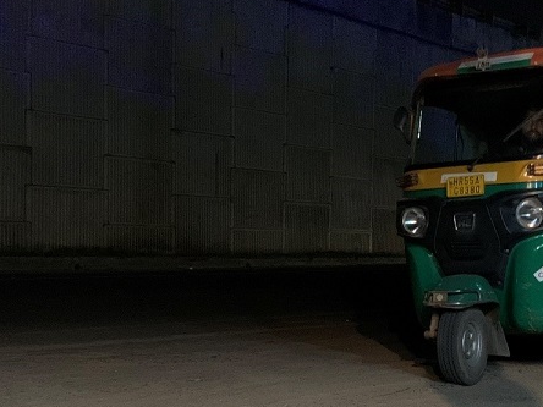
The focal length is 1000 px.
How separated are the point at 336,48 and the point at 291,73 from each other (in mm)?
2790

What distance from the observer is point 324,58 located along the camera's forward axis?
35594 millimetres

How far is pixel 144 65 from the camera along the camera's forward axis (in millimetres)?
29532

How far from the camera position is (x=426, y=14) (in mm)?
40208

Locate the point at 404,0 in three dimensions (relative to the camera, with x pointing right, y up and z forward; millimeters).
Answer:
(5145, 7777, 39224)

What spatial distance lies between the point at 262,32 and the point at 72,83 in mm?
7779

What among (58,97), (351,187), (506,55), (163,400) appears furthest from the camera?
(351,187)

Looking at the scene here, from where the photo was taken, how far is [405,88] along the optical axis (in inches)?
1534

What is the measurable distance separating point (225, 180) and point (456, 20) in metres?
15.3

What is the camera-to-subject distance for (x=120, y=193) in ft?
93.3

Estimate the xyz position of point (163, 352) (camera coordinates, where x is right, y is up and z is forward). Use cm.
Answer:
(-114, -157, 1057)

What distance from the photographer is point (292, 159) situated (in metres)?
33.9

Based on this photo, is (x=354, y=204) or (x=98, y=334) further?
(x=354, y=204)

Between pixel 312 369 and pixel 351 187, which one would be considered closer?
pixel 312 369

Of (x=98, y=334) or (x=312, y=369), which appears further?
(x=98, y=334)

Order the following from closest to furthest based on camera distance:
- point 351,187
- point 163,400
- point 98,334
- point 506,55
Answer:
point 163,400
point 506,55
point 98,334
point 351,187

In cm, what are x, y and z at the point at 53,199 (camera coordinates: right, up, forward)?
(-564, 6, 2677)

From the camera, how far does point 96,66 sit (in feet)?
92.5

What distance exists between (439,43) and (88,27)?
17282 millimetres

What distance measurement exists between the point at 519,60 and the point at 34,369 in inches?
212

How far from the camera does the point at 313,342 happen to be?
11807mm

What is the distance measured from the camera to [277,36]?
3373 centimetres

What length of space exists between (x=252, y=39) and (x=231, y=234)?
20.8 feet
